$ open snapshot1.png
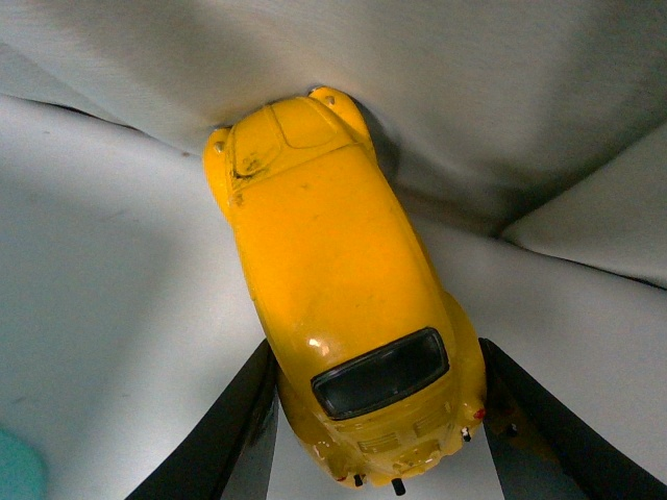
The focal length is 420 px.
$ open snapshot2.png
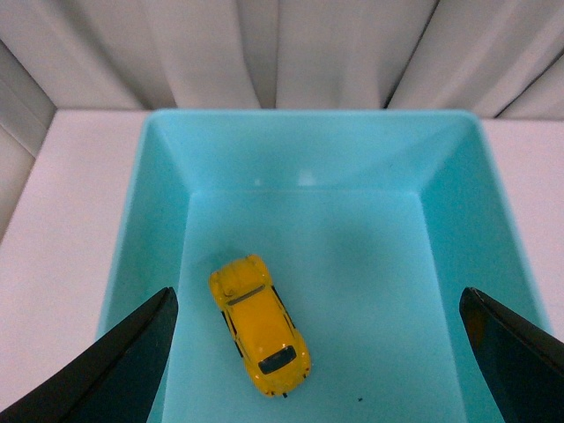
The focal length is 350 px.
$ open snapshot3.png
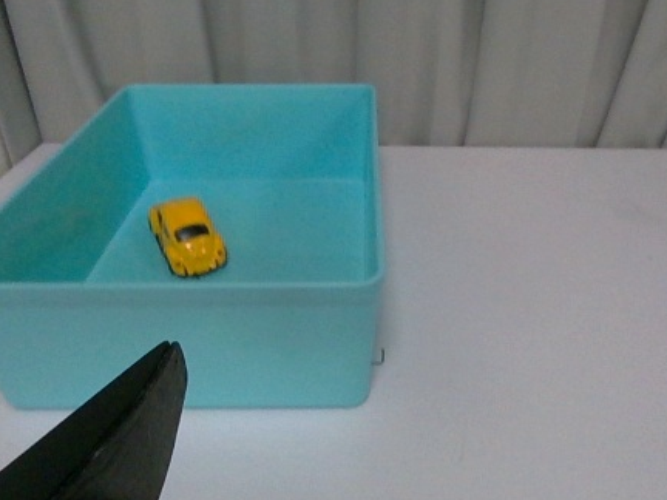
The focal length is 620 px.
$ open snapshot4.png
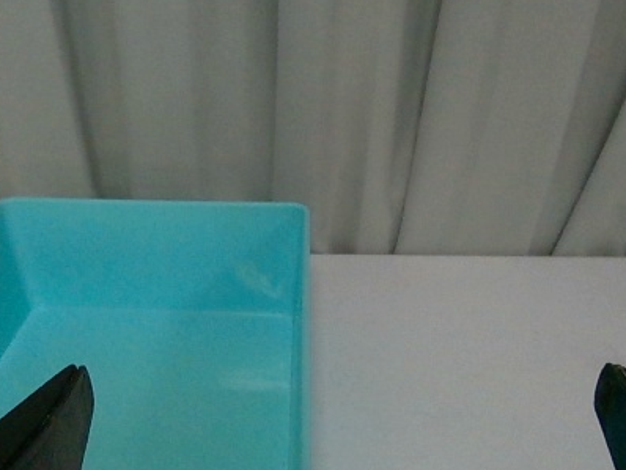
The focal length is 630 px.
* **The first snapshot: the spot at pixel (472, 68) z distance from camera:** 6.3 cm
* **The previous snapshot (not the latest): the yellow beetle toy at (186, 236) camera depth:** 49.1 cm
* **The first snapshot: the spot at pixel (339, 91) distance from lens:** 8.7 cm
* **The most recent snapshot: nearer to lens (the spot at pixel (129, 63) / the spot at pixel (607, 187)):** The spot at pixel (129, 63)
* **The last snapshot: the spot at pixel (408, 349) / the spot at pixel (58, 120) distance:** 34.1 cm
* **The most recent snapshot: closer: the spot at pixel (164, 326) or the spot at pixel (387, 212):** The spot at pixel (164, 326)
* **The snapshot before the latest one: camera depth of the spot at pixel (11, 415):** 41.2 cm
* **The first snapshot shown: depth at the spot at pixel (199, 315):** 13.7 cm
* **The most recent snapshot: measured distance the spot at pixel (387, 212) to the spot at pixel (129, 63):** 26.4 cm
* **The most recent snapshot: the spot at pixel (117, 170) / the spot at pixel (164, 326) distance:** 15.2 cm
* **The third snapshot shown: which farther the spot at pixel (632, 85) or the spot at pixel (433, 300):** The spot at pixel (632, 85)
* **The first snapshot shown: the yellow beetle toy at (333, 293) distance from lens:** 7.5 cm
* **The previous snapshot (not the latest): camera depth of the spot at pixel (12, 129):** 66.2 cm
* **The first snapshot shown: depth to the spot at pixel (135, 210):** 14.7 cm
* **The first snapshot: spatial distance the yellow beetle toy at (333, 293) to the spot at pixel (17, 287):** 12.7 cm
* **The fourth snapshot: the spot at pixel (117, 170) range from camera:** 55.6 cm
